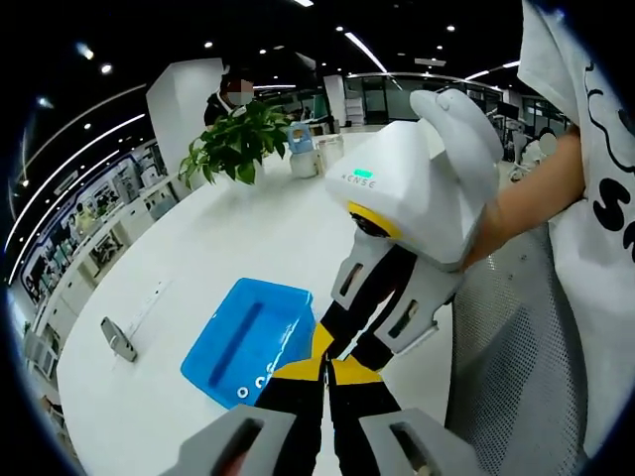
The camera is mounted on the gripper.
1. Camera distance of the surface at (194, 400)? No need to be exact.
The surface at (194, 400) sits 194 millimetres from the camera.
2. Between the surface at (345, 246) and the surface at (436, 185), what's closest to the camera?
Of the two, the surface at (345, 246) and the surface at (436, 185), the one nearest the camera is the surface at (436, 185).
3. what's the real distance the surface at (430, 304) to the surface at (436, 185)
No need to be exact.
A string stretched from the surface at (430, 304) to the surface at (436, 185) would measure 70 millimetres.
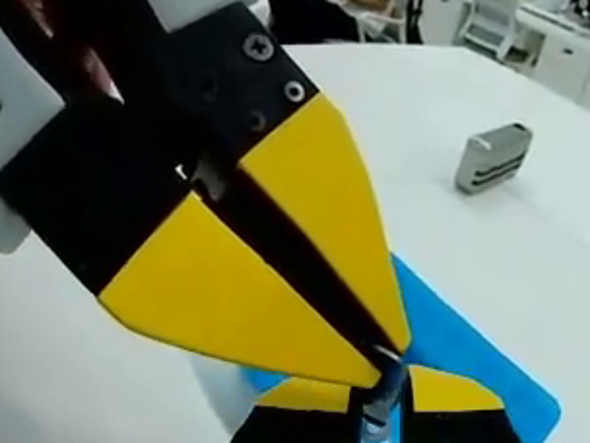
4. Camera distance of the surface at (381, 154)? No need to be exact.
The surface at (381, 154) sits 482 millimetres from the camera.
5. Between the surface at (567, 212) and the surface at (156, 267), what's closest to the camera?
Of the two, the surface at (567, 212) and the surface at (156, 267), the one nearest the camera is the surface at (156, 267).
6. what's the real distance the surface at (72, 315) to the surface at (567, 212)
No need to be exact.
A string stretched from the surface at (72, 315) to the surface at (567, 212) would measure 527 millimetres.
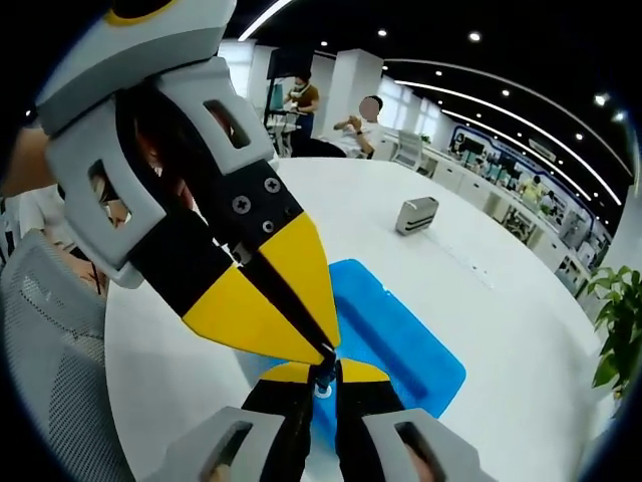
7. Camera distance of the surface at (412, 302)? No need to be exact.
The surface at (412, 302) sits 261 millimetres from the camera.
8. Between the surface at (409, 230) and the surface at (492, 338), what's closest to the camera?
Of the two, the surface at (409, 230) and the surface at (492, 338), the one nearest the camera is the surface at (492, 338).
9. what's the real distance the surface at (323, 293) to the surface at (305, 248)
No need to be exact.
A string stretched from the surface at (323, 293) to the surface at (305, 248) would measure 16 millimetres.
